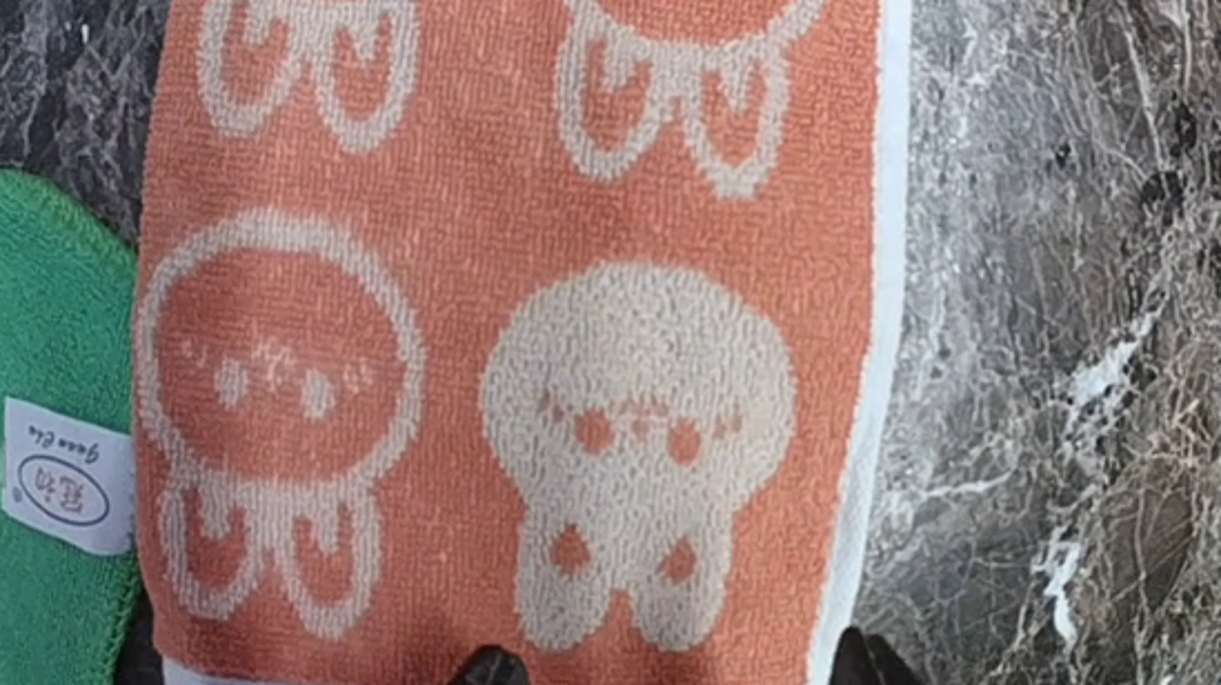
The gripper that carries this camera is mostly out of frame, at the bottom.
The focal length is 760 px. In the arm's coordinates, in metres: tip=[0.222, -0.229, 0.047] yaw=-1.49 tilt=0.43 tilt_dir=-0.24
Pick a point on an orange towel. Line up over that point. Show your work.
Orange towel: at (517, 319)
Where the gripper would land: (660, 601)
Error right in the image: about -0.021 m
Error up in the image: about 0.047 m
Image right, in the arm's axes = (cos(yaw), sin(yaw)) = (cos(-1.49), sin(-1.49)) = (0.081, -0.997)
Image up, in the arm's axes = (-sin(yaw), cos(yaw)) = (0.997, 0.081)
Move = error right * image right + error up * image up = -0.021 * (0.081, -0.997) + 0.047 * (0.997, 0.081) = (0.045, 0.025) m
New position = tip + move = (0.222, -0.229) + (0.045, 0.025) = (0.267, -0.204) m
Length of the move = sqrt(0.045^2 + 0.025^2) = 0.051 m
Already lined up (within 0.02 m)? 0.051 >= 0.02, so no
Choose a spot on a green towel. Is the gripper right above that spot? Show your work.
Green towel: at (52, 279)
Where the gripper would land: (660, 601)
Error right in the image: about -0.110 m
Error up in the image: about 0.055 m
Image right, in the arm's axes = (cos(yaw), sin(yaw)) = (cos(-1.49), sin(-1.49)) = (0.081, -0.997)
Image up, in the arm's axes = (-sin(yaw), cos(yaw)) = (0.997, 0.081)
Move = error right * image right + error up * image up = -0.110 * (0.081, -0.997) + 0.055 * (0.997, 0.081) = (0.046, 0.114) m
New position = tip + move = (0.222, -0.229) + (0.046, 0.114) = (0.268, -0.115) m
Length of the move = sqrt(0.046^2 + 0.114^2) = 0.123 m
Lined up (within 0.02 m)? 0.123 >= 0.02, so no
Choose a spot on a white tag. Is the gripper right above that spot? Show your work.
White tag: at (67, 470)
Where the gripper would land: (660, 601)
Error right in the image: about -0.109 m
Error up in the image: about 0.020 m
Image right, in the arm's axes = (cos(yaw), sin(yaw)) = (cos(-1.49), sin(-1.49)) = (0.081, -0.997)
Image up, in the arm's axes = (-sin(yaw), cos(yaw)) = (0.997, 0.081)
Move = error right * image right + error up * image up = -0.109 * (0.081, -0.997) + 0.020 * (0.997, 0.081) = (0.011, 0.110) m
New position = tip + move = (0.222, -0.229) + (0.011, 0.110) = (0.233, -0.119) m
Length of the move = sqrt(0.011^2 + 0.110^2) = 0.111 m
Lined up (within 0.02 m)? 0.111 >= 0.02, so no
